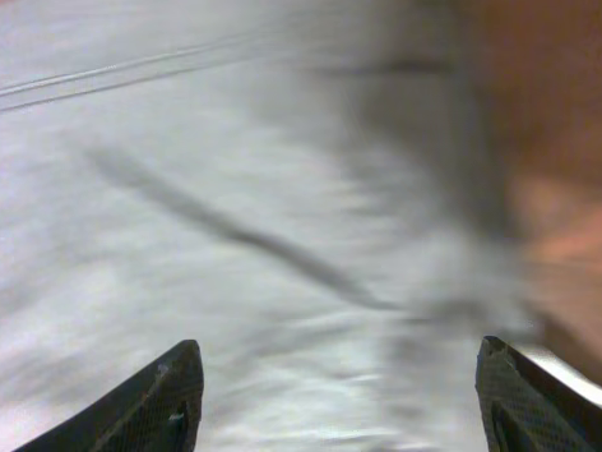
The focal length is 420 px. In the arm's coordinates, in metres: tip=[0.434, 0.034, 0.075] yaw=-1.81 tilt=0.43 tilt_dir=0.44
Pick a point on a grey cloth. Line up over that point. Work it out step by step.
Grey cloth: at (203, 170)
Spot straight below the gripper: (395, 282)
Gap right in the picture ≈ -0.093 m
Gap up in the picture ≈ 0.048 m
Picture right, in the arm's axes = (cos(yaw), sin(yaw)) = (cos(-1.81), sin(-1.81)) = (-0.237, -0.972)
Picture up, in the arm's axes = (-sin(yaw), cos(yaw)) = (0.972, -0.237)
Move = gap right × picture right + gap up × picture up = -0.093 × (-0.237, -0.972) + 0.048 × (0.972, -0.237) = (0.069, 0.079) m
Goal = tip + move = (0.434, 0.034) + (0.069, 0.079) = (0.503, 0.113) m
Length of the move = √(0.069² + 0.079²) = 0.105 m
Already lined up (within 0.02 m)? 0.105 ≥ 0.02, so no
